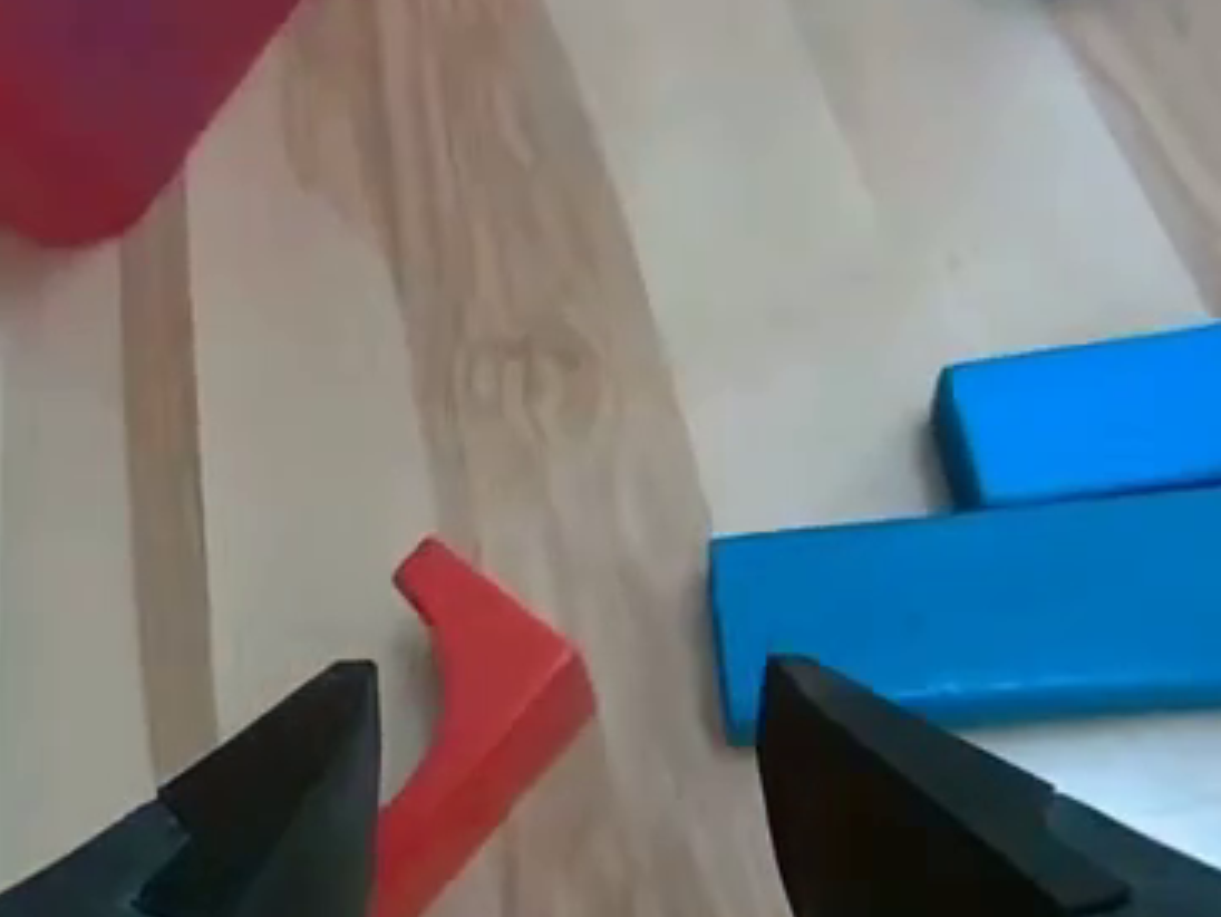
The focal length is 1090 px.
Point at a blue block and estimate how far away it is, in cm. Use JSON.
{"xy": [1199, 597], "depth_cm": 14.6}
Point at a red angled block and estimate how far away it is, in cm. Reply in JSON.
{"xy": [516, 687], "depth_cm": 14.8}
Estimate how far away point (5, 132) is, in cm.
20.6
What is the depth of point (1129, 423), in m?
0.16
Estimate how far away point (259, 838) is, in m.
0.07
